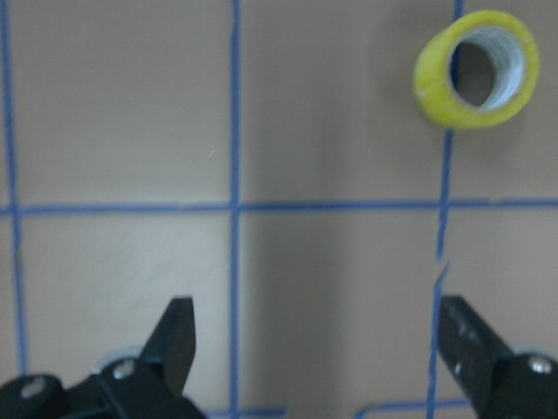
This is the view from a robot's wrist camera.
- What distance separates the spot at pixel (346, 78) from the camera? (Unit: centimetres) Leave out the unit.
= 45.0
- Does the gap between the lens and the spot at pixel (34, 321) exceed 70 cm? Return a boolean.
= False
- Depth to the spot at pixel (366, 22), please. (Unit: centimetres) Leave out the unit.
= 44.3
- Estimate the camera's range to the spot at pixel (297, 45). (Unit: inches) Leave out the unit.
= 17.4
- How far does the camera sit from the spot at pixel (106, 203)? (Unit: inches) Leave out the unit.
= 17.8
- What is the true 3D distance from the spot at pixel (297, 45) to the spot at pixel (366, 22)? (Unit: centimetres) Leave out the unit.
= 7.9
